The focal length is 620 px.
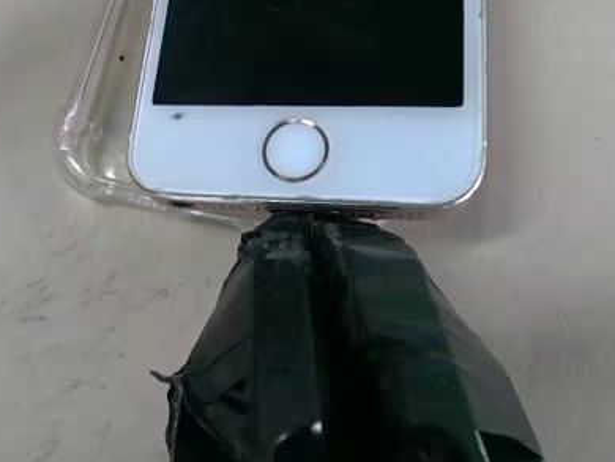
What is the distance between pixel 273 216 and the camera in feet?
0.31

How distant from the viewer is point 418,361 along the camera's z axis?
2.46 inches

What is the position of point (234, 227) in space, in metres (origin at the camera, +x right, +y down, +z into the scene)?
(-0.013, -0.001, 0.113)

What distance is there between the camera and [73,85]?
0.382 feet

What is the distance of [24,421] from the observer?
0.10 m

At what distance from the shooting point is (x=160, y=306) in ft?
0.36

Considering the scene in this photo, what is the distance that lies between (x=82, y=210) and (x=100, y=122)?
0.02 m

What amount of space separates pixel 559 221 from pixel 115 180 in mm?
77

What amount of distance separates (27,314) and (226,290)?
1.97 inches

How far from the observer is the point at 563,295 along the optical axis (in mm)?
105

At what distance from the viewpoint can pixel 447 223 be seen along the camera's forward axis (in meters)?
0.11

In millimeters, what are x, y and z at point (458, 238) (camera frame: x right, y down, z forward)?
(25, 1, 107)

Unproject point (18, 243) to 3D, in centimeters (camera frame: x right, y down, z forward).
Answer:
(-5.3, 0.2, 11.0)

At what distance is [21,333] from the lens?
0.11 meters

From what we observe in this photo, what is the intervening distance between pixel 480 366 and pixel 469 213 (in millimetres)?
46

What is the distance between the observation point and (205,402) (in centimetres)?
6.2
